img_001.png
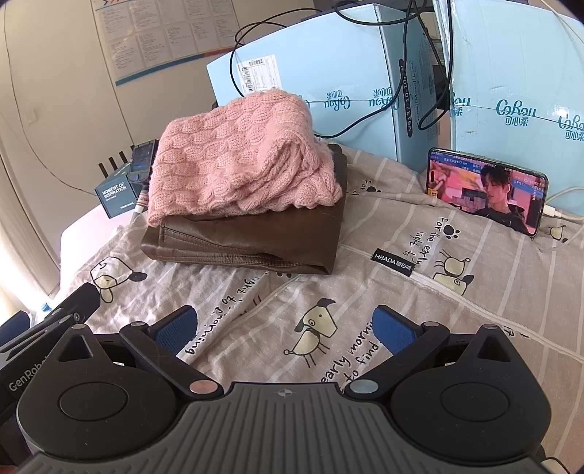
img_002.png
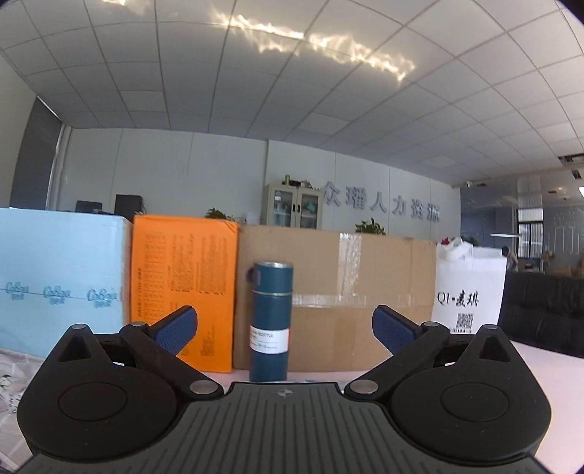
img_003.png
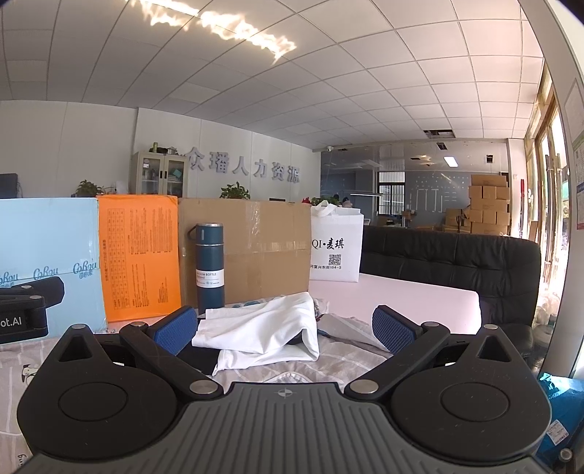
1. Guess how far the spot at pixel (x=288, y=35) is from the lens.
It's roughly 199.2 centimeters from the lens.
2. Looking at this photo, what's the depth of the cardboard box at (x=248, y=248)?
It's about 73.7 centimeters away.
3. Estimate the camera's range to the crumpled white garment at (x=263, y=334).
About 44.5 centimeters.
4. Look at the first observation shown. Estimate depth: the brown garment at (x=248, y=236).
Somewhere near 26.6 centimeters.
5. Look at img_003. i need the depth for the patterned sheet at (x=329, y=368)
About 35.5 centimeters from the camera.
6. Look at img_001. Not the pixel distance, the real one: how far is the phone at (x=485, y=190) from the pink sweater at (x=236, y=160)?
They're about 29.3 centimeters apart.
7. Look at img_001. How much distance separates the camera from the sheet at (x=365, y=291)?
Looks like 23.5 centimeters.
